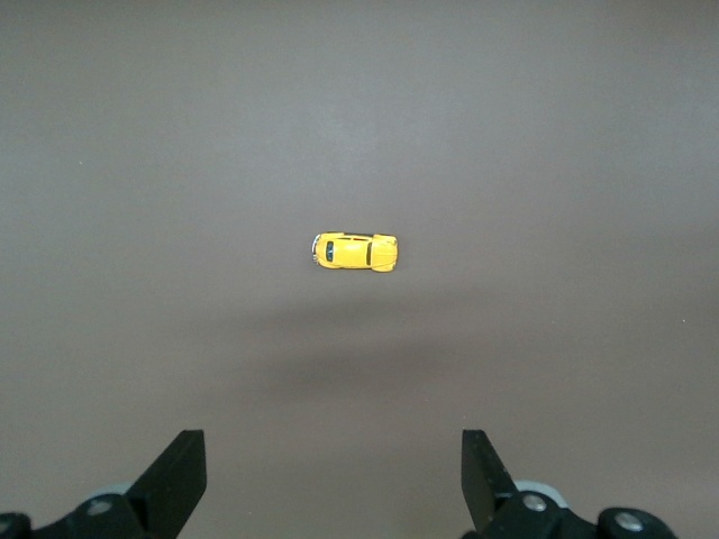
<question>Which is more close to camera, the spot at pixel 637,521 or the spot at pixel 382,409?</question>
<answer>the spot at pixel 637,521</answer>
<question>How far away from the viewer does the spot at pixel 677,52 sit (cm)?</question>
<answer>about 55.5 centimeters</answer>
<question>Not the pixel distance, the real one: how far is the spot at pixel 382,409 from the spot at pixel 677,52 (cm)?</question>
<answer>about 61.1 centimeters</answer>
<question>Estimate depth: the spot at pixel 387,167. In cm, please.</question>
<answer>about 56.7 centimeters</answer>
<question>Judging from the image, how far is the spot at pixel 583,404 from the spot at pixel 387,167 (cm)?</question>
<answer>about 44.0 centimeters</answer>
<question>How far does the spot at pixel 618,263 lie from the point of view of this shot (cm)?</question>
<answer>about 59.6 centimeters</answer>
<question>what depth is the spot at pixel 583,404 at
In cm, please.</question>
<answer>about 62.6 centimeters</answer>
